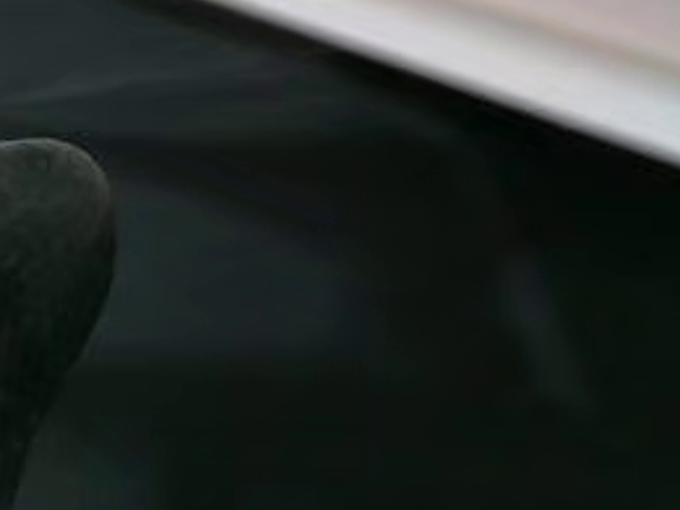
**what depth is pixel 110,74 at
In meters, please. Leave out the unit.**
0.274

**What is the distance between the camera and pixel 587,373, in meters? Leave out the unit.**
0.188

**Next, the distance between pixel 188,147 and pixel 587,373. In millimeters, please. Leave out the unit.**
107

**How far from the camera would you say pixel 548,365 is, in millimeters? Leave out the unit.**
189

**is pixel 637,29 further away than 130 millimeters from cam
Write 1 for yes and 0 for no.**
1

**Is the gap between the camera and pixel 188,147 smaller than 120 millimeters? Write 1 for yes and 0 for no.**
0

